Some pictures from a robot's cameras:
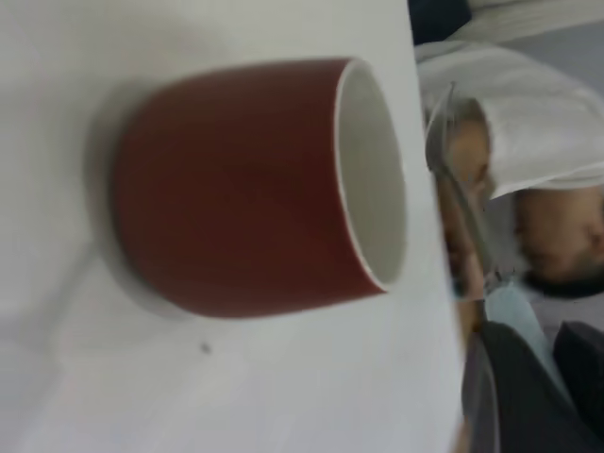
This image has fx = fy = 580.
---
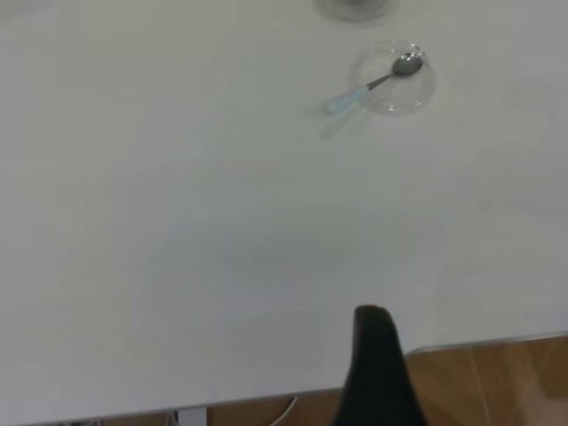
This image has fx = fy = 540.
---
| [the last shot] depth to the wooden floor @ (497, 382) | 132.9 cm. |
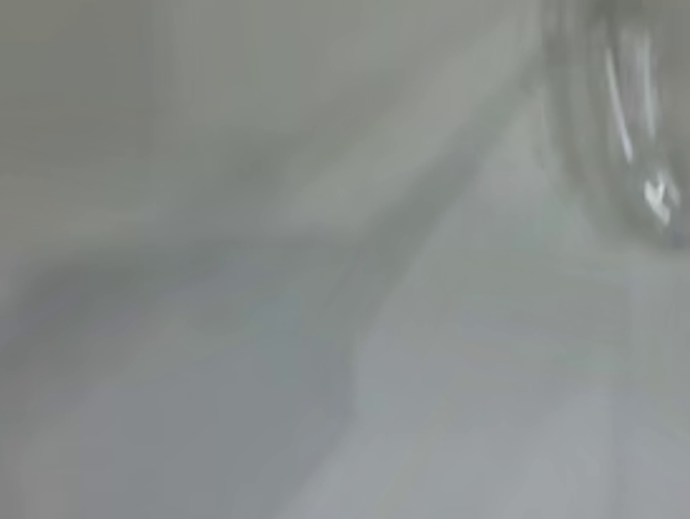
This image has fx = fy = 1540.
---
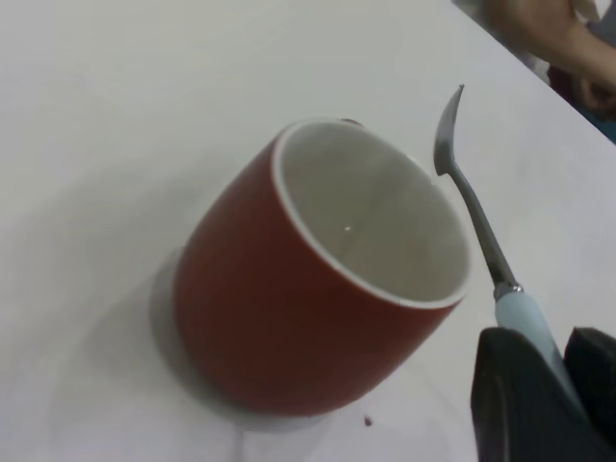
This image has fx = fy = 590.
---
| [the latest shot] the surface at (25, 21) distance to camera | 28.2 cm. |
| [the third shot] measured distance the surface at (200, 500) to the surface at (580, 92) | 7.8 cm. |
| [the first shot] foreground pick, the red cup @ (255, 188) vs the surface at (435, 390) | The red cup @ (255, 188). |
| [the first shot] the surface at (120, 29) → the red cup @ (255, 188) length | 9.4 cm. |
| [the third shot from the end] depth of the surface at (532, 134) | 54.6 cm. |
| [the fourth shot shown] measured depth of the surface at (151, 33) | 32.6 cm. |
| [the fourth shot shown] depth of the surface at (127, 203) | 24.9 cm. |
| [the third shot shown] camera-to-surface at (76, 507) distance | 13.0 cm. |
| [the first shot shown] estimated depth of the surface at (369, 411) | 40.9 cm. |
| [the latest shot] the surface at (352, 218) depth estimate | 23.8 cm. |
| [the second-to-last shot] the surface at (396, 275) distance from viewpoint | 16.5 cm. |
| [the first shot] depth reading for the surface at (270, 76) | 18.6 cm. |
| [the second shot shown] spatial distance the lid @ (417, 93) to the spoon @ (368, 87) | 5.1 cm. |
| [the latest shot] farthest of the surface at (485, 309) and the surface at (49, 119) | The surface at (485, 309). |
